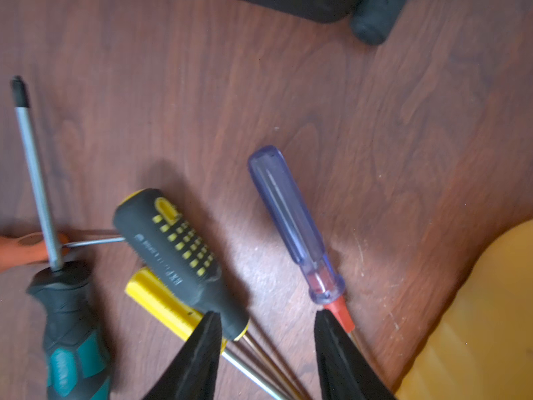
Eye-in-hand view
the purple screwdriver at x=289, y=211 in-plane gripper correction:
right 0.009 meters and up 0.031 meters
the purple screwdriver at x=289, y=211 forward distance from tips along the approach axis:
0.036 meters
